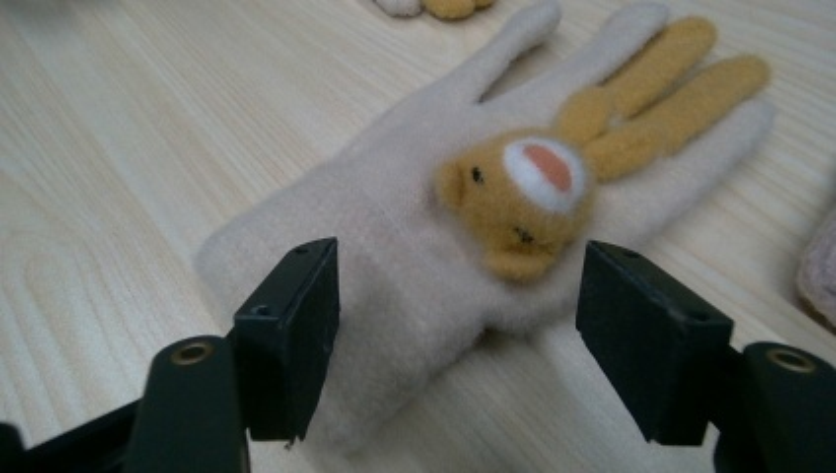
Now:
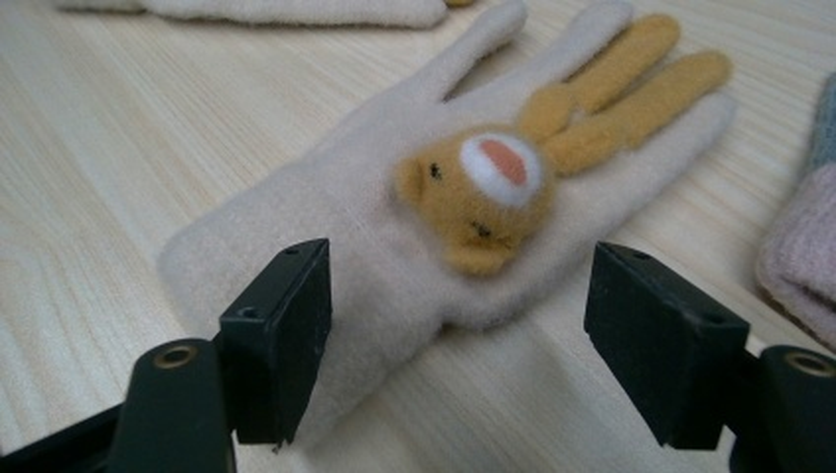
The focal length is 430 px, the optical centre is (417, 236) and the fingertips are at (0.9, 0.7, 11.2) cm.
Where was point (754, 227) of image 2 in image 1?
[792, 236]
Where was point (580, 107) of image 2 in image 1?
[617, 111]
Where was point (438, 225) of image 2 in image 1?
[478, 230]
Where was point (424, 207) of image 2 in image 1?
[465, 212]
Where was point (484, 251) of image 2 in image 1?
[525, 256]
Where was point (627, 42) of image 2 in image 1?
[663, 45]
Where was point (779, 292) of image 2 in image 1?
[823, 304]
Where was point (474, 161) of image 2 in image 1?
[519, 167]
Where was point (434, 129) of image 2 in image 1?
[472, 131]
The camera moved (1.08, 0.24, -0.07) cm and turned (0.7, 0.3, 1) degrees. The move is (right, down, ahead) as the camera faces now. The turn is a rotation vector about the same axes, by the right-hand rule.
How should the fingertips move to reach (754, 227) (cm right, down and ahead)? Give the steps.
In image 1: (792, 236)
Lens distortion: small
With the camera's turn undone = (792, 236) rotated by (-0.7, -0.3, -1) degrees = (788, 235)
Disparity in x = 788 − 754 = 34 px
Pixels from centre = 788 − 417 = 371 px
Depth = (focal length × move right − pixels from centre × move ahead) ÷ disparity = (430 × 1.08 − 371 × (-0.07)) ÷ 34 = (464.4 − (-25.97)) ÷ 34 = 490.37 ÷ 34 = 14.4 cm
Right of the camera = (x − centre x) × depth ÷ focal length = (754 − 417) × 14.4 ÷ 430 = 11.3 cm
Down from the camera = (y − centre y) × depth ÷ focal length = (227 − 236) × 14.4 ÷ 430 = -0.3 cm
Offset = (right, down, depth) − fingertips = (11.3, -0.3, 14.4) − (0.9, 0.7, 11.2) = (10.4, -1.0, 3.2) cm
Between the fingers? no
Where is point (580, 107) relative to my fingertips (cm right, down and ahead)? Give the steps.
In image 1: (617, 111)
Lens distortion: small
With the camera's turn undone = (617, 111) rotated by (-0.7, -0.3, -1) degrees = (611, 114)
Disparity in x = 611 − 580 = 31 px
Pixels from centre = 611 − 417 = 194 px
Depth = (focal length × move right − pixels from centre × move ahead) ÷ disparity = (430 × 1.08 − 194 × (-0.07)) ÷ 31 = (464.4 − (-13.58)) ÷ 31 = 477.98 ÷ 31 = 15.4 cm
Right of the camera = (x − centre x) × depth ÷ focal length = (580 − 417) × 15.4 ÷ 430 = 5.8 cm
Down from the camera = (y − centre y) × depth ÷ focal length = (107 − 236) × 15.4 ÷ 430 = -4.6 cm
Offset = (right, down, depth) − fingertips = (5.8, -4.6, 15.4) − (0.9, 0.7, 11.2) = (4.9, -5.3, 4.2) cm
Between the fingers? no
